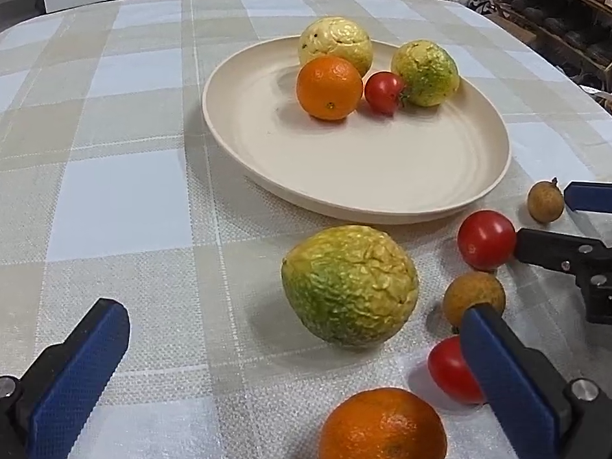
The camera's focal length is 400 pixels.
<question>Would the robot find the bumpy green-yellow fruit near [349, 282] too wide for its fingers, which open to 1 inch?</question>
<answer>Yep</answer>
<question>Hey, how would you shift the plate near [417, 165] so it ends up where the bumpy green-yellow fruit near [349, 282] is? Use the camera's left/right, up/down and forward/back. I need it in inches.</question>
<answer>Left by 2.3 inches; down by 1.8 inches; back by 4.3 inches</answer>
